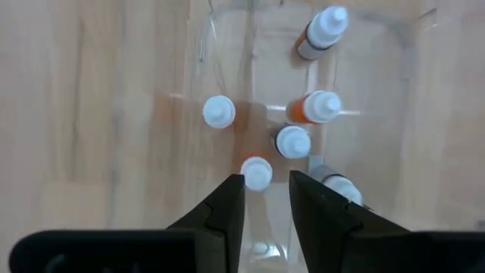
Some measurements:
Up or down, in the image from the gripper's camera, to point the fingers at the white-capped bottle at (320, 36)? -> Up.
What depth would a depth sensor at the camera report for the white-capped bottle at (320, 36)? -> Around 12.7 centimetres.
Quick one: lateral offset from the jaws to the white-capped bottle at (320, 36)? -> Right 3.0 centimetres.
